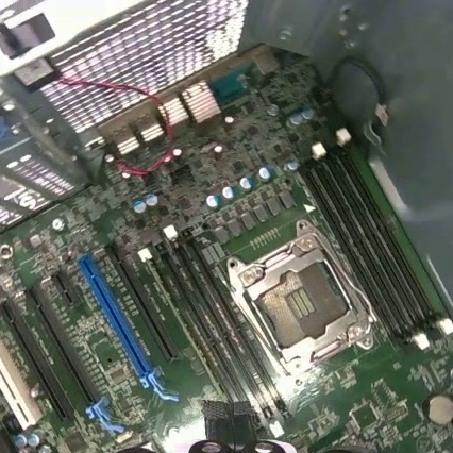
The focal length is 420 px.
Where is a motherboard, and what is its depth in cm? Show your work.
Pixel: (249, 273)
Endpoints: (12, 437), (399, 223)
Size in pixels = √((399 - 12)² + (437 - 223)²) = 442 px
Real size ≈ 31.1 cm
Depth = focal length × real size / size in pixels = 420 × 31.1 / 442 = 29.6 cm
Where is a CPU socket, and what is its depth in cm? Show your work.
Pixel: (306, 308)
Endpoints: (256, 330), (346, 273)
Size in pixels = √((346 - 256)² + (330 - 273)²) = 107 px
Real size ≈ 7.6 cm
Depth = focal length × real size / size in pixels = 420 × 7.6 / 107 = 29.8 cm
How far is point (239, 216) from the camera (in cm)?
29.5
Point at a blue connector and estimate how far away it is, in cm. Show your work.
Pixel: (96, 412)
Endpoints: (94, 403), (112, 432)
Size in pixels = √((112 - 94)² + (432 - 403)²) = 34 px
Real size ≈ 2.3 cm
Depth = focal length × real size / size in pixels = 420 × 2.3 / 34 = 28.4 cm
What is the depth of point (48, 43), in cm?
14.4
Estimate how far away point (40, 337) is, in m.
0.290
